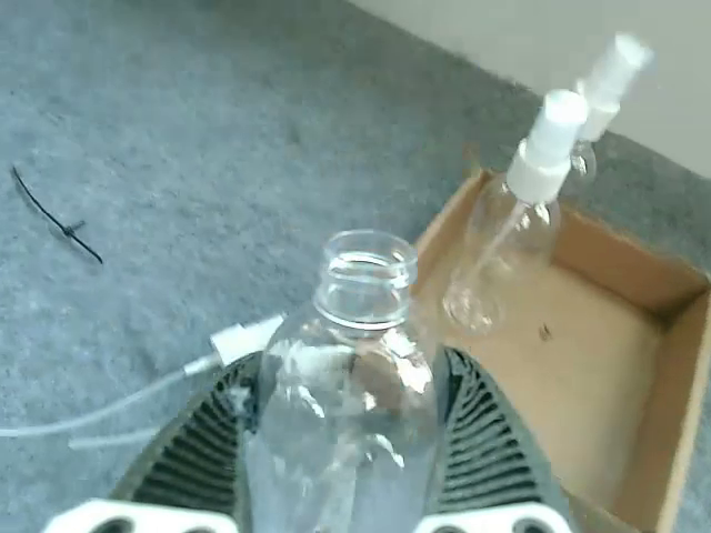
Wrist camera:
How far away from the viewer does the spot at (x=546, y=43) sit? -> around 16.1 in
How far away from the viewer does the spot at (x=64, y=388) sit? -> around 9.8 in
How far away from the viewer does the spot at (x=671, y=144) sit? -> around 15.7 in
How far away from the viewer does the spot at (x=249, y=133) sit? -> around 14.7 in
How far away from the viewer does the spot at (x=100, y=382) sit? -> around 10.0 in
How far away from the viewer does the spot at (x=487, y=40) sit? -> around 17.2 in
